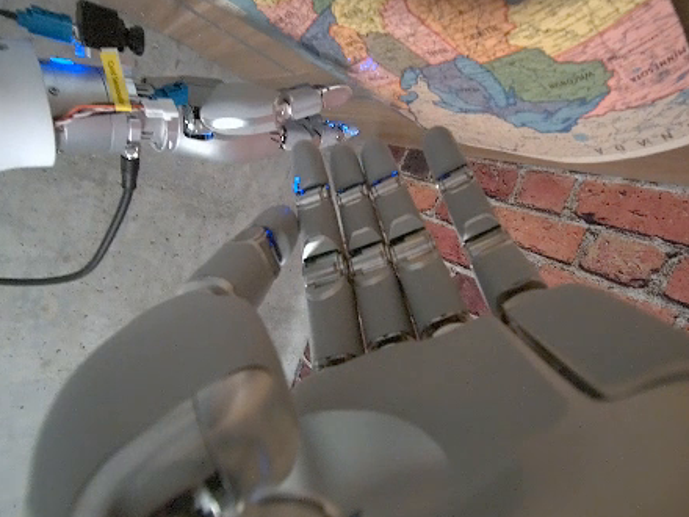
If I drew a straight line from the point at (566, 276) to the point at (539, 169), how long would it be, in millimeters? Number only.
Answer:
179
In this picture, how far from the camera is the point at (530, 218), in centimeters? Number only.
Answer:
61.9
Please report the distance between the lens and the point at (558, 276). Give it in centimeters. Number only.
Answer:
57.1
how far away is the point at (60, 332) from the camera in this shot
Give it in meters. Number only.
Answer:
0.732
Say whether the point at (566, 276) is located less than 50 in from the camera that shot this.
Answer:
Yes.
